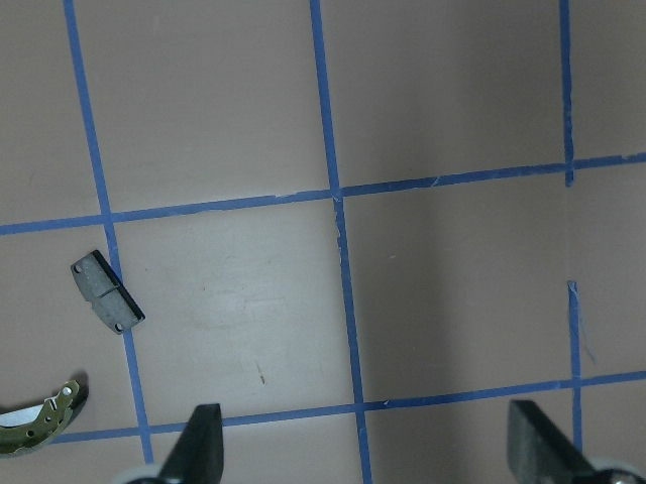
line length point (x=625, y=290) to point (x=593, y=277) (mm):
39
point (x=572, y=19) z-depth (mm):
462
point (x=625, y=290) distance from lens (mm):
503
